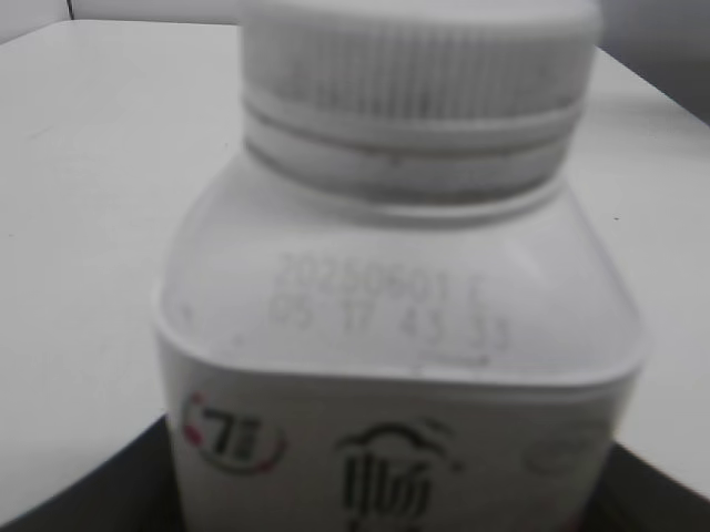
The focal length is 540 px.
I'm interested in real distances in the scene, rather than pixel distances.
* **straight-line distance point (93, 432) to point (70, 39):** 20 inches.
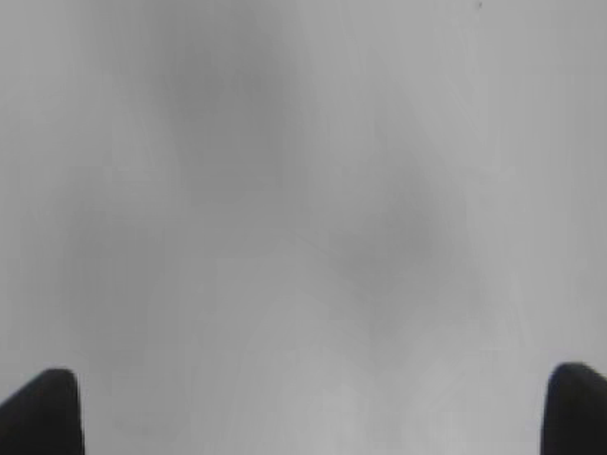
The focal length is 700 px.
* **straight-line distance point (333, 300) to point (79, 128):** 5 inches.
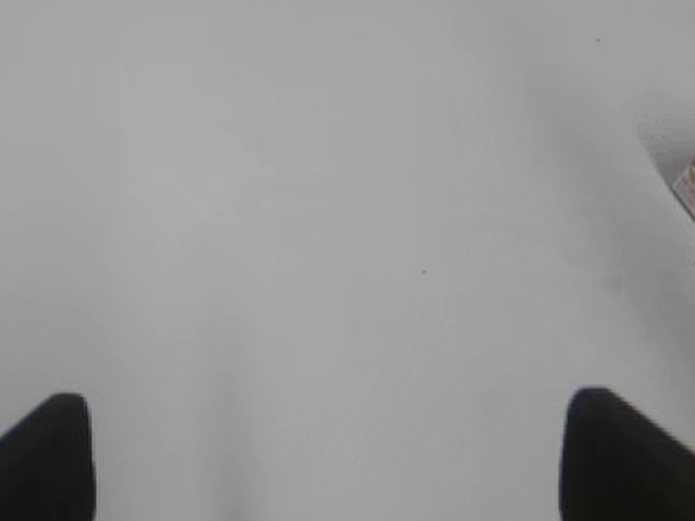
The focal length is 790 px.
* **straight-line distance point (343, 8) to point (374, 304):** 11 inches.
